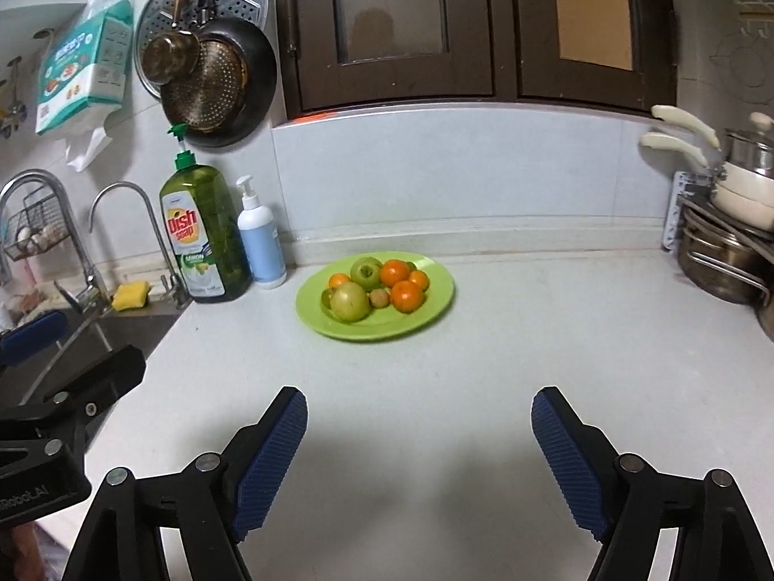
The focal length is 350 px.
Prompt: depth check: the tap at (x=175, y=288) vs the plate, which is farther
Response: tap

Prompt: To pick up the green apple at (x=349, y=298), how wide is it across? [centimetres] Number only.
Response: 4.8

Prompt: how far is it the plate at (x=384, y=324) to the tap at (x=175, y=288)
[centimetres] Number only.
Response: 41.7

